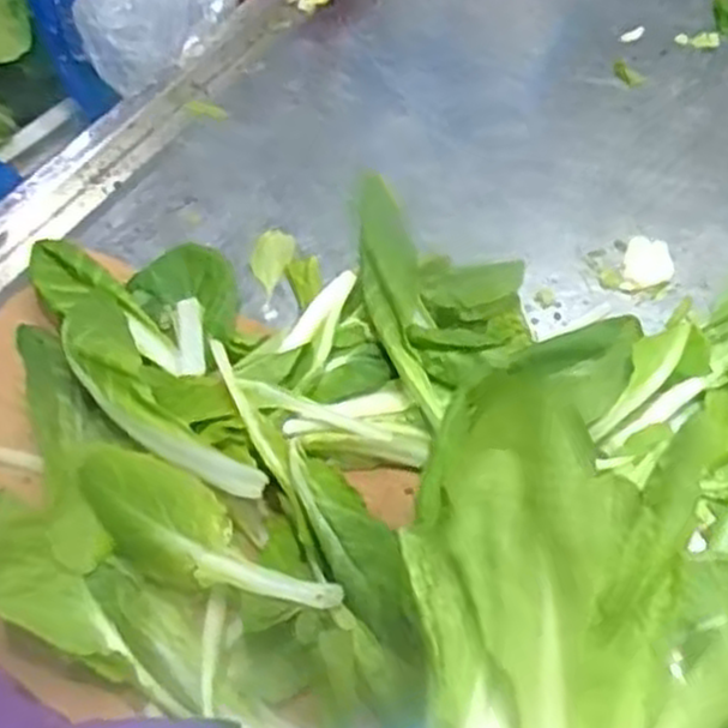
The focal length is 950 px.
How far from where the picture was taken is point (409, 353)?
1.670 ft

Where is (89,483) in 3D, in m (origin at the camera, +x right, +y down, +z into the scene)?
(-0.133, 0.058, 0.488)

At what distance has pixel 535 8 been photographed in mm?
707

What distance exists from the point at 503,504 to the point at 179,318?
0.282 meters

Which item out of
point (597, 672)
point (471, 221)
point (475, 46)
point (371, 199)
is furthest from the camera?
point (475, 46)

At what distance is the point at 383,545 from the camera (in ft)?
1.522

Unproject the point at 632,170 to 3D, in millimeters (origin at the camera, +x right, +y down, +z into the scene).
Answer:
(178, -129, 610)

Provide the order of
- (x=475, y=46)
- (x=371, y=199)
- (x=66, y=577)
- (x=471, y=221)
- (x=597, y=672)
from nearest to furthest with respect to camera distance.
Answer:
(x=597, y=672) → (x=66, y=577) → (x=371, y=199) → (x=471, y=221) → (x=475, y=46)

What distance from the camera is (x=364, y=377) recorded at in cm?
52.0

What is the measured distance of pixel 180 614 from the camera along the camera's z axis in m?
0.477

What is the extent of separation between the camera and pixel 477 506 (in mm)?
356

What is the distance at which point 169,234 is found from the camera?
625 mm

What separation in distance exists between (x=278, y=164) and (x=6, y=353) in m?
0.210

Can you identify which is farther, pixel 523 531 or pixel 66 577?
pixel 66 577

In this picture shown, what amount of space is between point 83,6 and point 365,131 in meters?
0.243

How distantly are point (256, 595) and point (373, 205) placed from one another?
0.719ft

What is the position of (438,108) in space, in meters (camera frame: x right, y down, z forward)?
(0.052, -0.179, 0.654)

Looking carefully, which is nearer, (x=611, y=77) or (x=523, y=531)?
(x=523, y=531)

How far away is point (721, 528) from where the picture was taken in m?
0.469

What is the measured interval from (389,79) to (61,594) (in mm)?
409

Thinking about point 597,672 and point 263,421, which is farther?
point 263,421

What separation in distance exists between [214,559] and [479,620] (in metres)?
0.168

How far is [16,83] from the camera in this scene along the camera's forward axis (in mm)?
899
